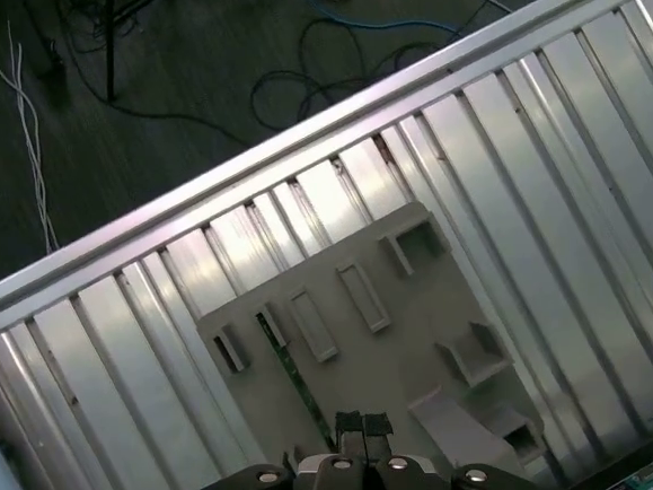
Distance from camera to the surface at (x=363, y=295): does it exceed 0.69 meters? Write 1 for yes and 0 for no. 0
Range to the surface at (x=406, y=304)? 0.356 meters.
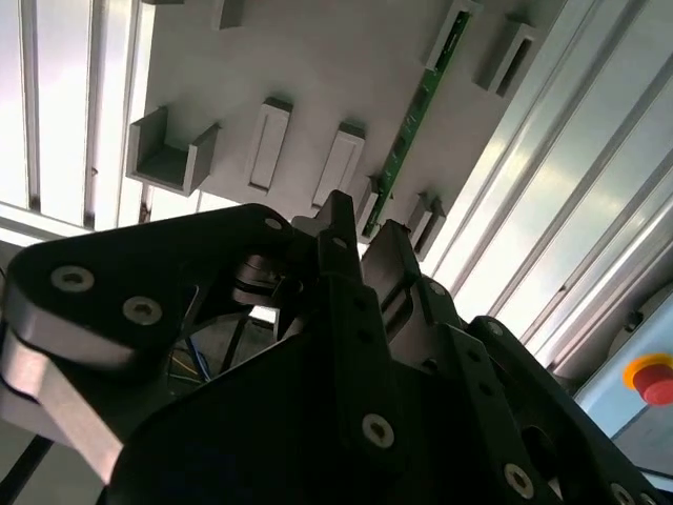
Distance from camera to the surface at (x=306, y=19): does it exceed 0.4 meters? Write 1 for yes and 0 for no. 0
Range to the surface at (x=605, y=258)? 0.302 meters.
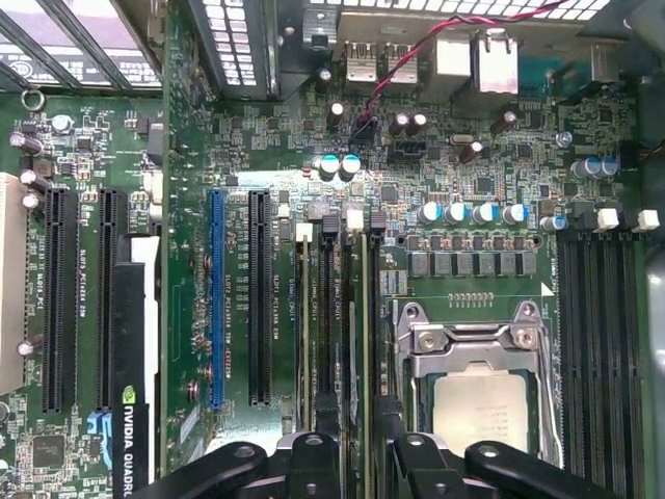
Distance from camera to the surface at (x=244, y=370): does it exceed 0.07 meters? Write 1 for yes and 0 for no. 1
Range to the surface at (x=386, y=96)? 0.188 meters.
